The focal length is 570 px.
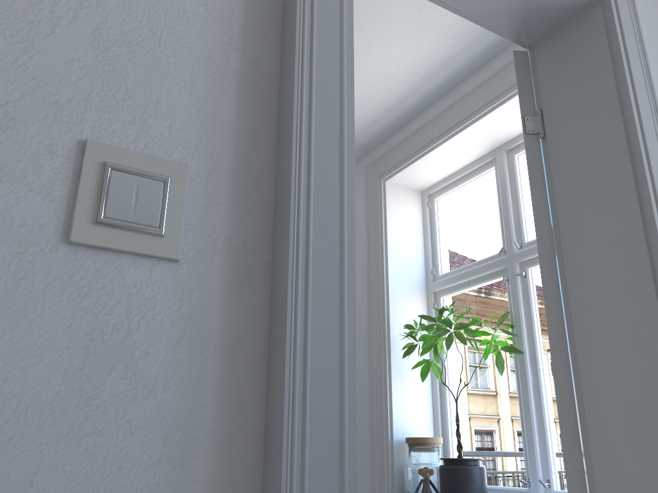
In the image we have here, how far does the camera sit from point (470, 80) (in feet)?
10.1

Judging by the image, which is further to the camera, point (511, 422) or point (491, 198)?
point (491, 198)

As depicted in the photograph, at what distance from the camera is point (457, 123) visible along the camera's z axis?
3.08 meters

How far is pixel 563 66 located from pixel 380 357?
2166mm

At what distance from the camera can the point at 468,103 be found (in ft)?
9.97

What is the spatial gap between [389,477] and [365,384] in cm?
56

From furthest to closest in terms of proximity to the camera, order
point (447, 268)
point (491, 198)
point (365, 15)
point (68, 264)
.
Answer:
point (447, 268), point (491, 198), point (365, 15), point (68, 264)

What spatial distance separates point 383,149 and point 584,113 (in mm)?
2363

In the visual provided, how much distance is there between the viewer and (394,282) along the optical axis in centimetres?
345

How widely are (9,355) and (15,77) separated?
31cm

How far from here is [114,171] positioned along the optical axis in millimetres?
661

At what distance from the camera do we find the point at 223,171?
749mm

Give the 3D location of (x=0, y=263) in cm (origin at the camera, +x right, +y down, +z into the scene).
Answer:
(-34, 1, 58)

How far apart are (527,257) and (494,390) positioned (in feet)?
2.39

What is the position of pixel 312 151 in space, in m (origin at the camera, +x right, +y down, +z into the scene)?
(-0.02, -0.14, 0.77)

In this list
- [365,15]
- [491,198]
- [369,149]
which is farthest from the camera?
[369,149]

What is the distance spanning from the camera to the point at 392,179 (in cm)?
362

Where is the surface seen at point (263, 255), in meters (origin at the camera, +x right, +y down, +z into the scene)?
(-0.09, 0.01, 0.74)

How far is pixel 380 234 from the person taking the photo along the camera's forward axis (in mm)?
3548

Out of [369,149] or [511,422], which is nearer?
[511,422]

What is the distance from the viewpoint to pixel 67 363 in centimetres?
59

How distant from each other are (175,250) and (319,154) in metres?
0.24

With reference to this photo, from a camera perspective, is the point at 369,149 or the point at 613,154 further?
the point at 369,149
